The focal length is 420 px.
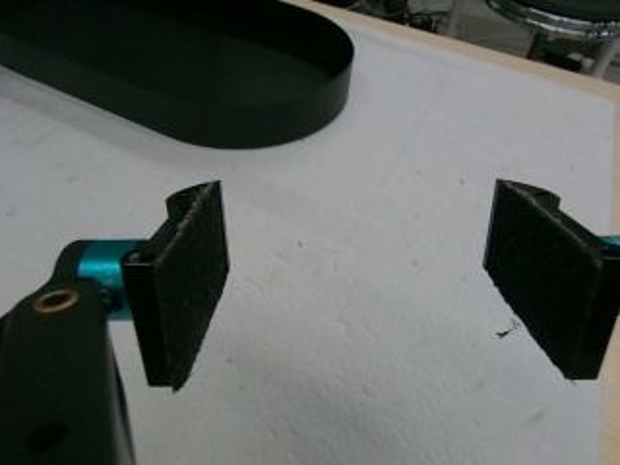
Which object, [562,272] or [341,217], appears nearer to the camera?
[562,272]

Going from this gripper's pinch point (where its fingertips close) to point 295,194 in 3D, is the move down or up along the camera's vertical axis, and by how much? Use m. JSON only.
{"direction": "up", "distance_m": 0.027}

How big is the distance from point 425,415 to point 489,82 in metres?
0.272

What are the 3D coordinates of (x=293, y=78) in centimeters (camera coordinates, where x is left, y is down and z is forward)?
(1.2, -11.4, 31.2)

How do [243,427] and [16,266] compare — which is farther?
[16,266]

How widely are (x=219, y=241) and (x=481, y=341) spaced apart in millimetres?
124

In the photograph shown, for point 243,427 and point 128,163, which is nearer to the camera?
point 243,427

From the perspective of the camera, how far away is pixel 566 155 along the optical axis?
0.266 metres

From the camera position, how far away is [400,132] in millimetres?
274

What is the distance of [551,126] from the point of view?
289mm

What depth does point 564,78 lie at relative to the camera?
0.358 meters

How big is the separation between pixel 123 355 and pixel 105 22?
0.314 metres

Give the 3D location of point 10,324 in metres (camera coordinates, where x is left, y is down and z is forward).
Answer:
(0.045, 0.014, 0.065)

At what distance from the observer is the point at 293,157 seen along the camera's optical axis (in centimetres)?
24.9

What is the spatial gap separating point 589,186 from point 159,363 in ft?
0.867

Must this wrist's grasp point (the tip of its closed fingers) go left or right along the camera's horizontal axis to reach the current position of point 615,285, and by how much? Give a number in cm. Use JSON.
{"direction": "right", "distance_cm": 4.1}

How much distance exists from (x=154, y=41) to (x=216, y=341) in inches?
10.78

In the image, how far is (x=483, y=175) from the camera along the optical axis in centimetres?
24.9

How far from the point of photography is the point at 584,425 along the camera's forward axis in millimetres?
153

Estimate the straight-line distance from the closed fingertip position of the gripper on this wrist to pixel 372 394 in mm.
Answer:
72

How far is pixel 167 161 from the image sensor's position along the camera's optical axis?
0.242 metres

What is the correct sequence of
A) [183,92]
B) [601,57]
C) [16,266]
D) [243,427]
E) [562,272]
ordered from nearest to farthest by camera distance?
1. [562,272]
2. [243,427]
3. [16,266]
4. [183,92]
5. [601,57]

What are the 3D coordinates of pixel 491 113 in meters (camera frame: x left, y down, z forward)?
(-0.129, -0.085, 0.296)

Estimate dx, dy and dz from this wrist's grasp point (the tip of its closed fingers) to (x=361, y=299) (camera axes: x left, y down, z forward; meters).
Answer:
(-0.010, 0.023, 0.074)

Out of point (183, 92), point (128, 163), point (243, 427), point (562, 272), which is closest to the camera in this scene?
point (562, 272)

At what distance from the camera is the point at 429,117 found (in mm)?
287

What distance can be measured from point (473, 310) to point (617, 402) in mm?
62
